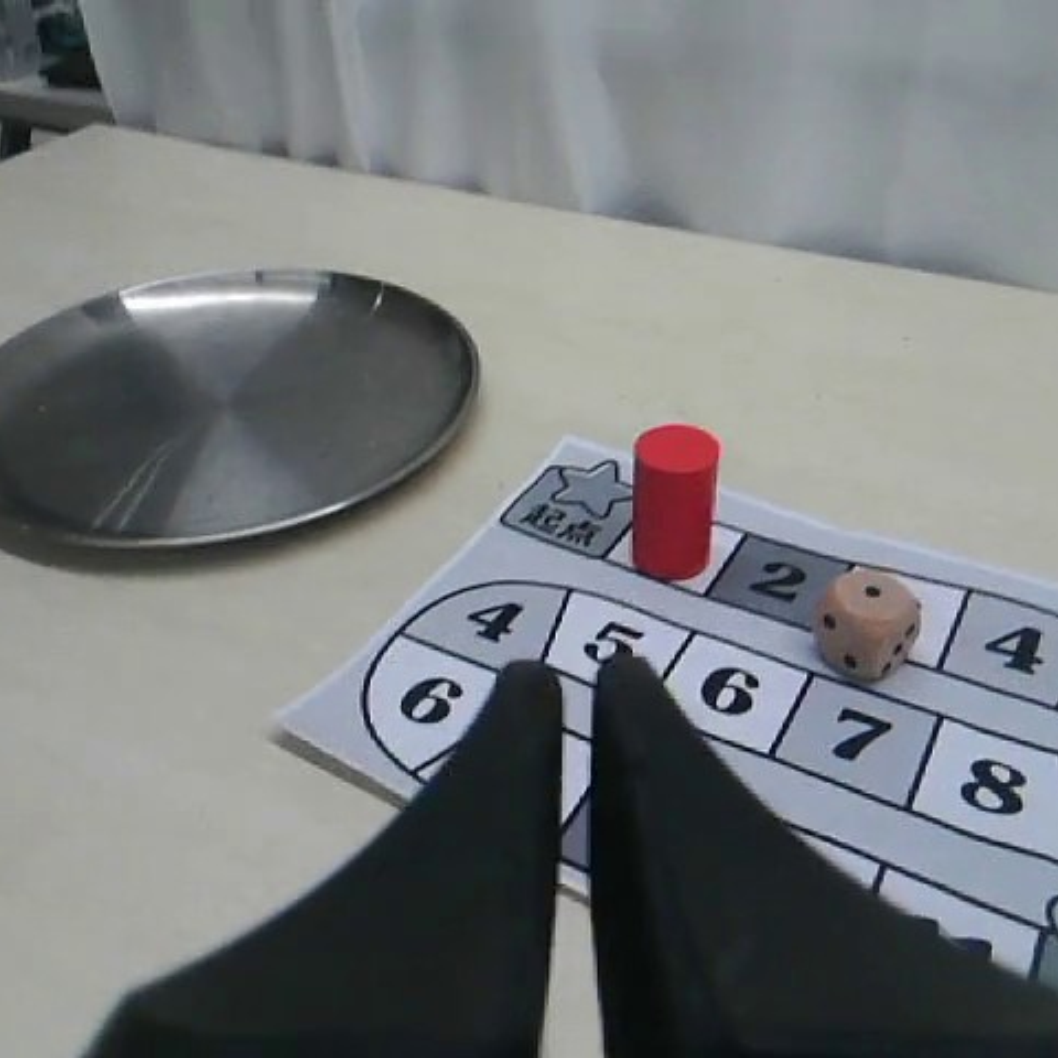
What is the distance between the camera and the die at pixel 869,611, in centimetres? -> 38.8
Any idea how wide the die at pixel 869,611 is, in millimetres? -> 35
